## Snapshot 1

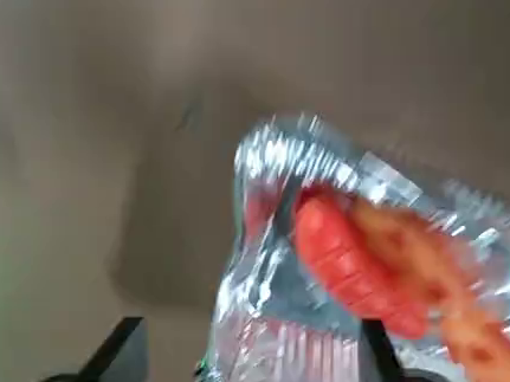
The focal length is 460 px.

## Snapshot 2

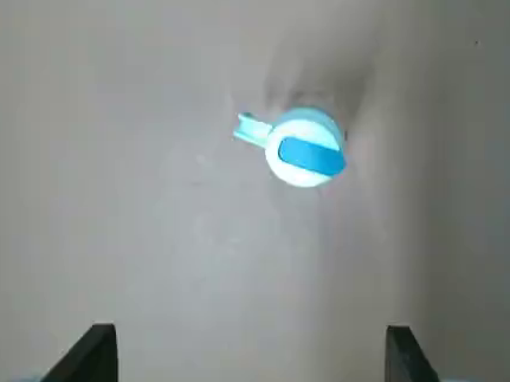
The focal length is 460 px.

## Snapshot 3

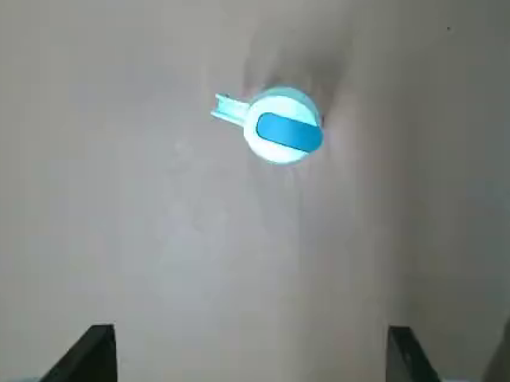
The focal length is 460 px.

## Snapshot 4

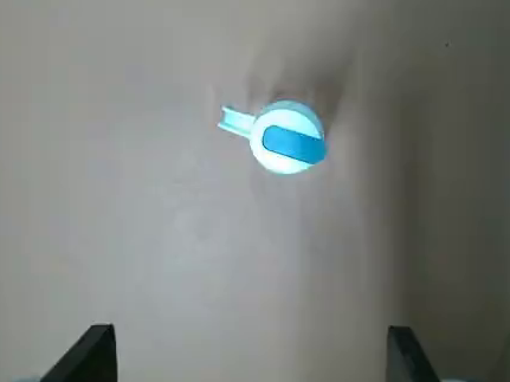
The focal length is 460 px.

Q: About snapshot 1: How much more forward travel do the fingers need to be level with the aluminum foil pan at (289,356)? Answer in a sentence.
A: In the gripper's forward direction, the gap from the tips to the aluminum foil pan at (289,356) measures 4.2 centimeters.
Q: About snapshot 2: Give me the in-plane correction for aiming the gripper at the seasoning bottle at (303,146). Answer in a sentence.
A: Depth aside, aligning with the seasoning bottle at (303,146) needs a move of 2.4 centimeters right and 5.5 centimeters up.
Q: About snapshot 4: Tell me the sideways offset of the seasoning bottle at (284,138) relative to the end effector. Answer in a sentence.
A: The lateral move that lines the hand up with the seasoning bottle at (284,138) is 0.9 centimeters right.
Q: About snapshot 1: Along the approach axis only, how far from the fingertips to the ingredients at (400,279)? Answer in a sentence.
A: Along the gripper's pointing direction, the ingredients at (400,279) lies ahead of the fingertips by 6.0 centimeters.
